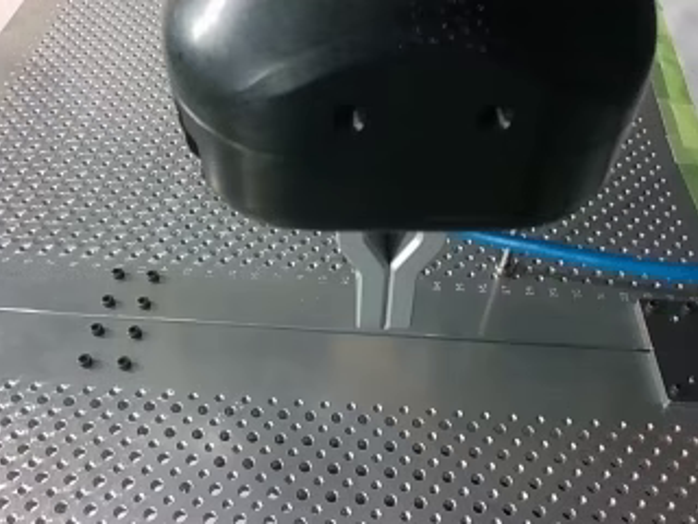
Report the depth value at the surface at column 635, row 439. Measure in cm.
48.8 cm.
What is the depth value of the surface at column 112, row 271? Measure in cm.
57.3 cm.
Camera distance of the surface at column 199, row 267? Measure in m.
0.584 m.
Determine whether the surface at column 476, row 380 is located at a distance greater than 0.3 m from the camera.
Yes.
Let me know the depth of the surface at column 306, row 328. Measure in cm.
54.3 cm.
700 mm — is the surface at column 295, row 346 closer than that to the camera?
Yes.
